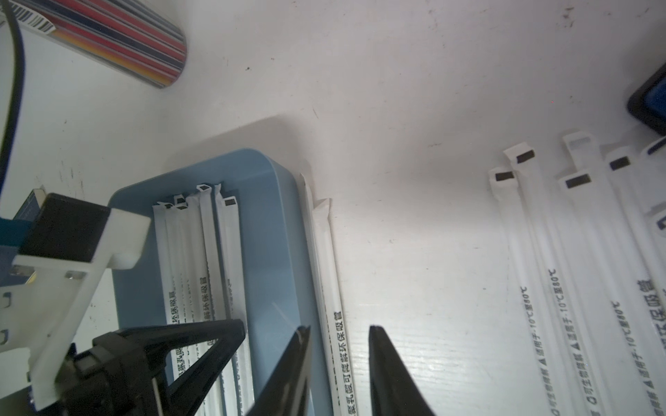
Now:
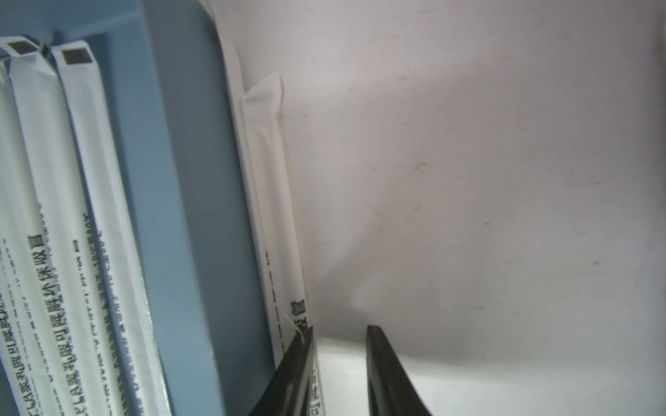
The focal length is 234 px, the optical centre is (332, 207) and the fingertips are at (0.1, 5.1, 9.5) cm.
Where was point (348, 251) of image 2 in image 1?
[360, 285]
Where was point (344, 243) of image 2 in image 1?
[358, 281]
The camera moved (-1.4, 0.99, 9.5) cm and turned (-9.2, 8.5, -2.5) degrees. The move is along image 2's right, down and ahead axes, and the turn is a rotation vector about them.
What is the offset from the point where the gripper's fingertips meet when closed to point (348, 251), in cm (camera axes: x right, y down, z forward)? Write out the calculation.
Match in image 1: (360, 285)
Lens distortion: small
Without the rotation = (360, 285) rotated by (9.2, -8.5, 2.5) degrees = (322, 245)
Disparity in x = 322 - 348 = -26 px
Pixels from centre = 322 - 332 = -10 px
Depth = (focal length · move right - pixels from centre · move ahead) / disparity = (234 · (-1.4) - (-10) · 9.5) / (-26) = (-327.6 - (-95)) / (-26) = -232.6 / (-26) = 8.9 cm
Right of the camera = (x - centre x) · depth / focal length = (348 - 332) · 8.9 / 234 = 0.6 cm
Down from the camera = (y - centre y) · depth / focal length = (251 - 207) · 8.9 / 234 = 1.7 cm
From the fingertips = (right, down, depth) - fingertips = (0.6, 1.7, 8.9) - (0.1, 5.1, 9.5) = (0.5, -3.4, -0.6) cm
Between the fingers? no
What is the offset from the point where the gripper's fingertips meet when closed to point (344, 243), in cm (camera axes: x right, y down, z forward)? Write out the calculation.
Match in image 1: (358, 281)
Lens distortion: small
Without the rotation = (358, 281) rotated by (9.2, -8.5, 2.5) degrees = (320, 241)
Disparity in x = 320 - 344 = -24 px
Pixels from centre = 320 - 332 = -12 px
Depth = (focal length · move right - pixels from centre · move ahead) / disparity = (234 · (-1.4) - (-12) · 9.5) / (-24) = (-327.6 - (-114)) / (-24) = -213.6 / (-24) = 8.9 cm
Right of the camera = (x - centre x) · depth / focal length = (344 - 332) · 8.9 / 234 = 0.5 cm
Down from the camera = (y - centre y) · depth / focal length = (243 - 207) · 8.9 / 234 = 1.4 cm
From the fingertips = (right, down, depth) - fingertips = (0.5, 1.4, 8.9) - (0.1, 5.1, 9.5) = (0.4, -3.7, -0.6) cm
Between the fingers? no
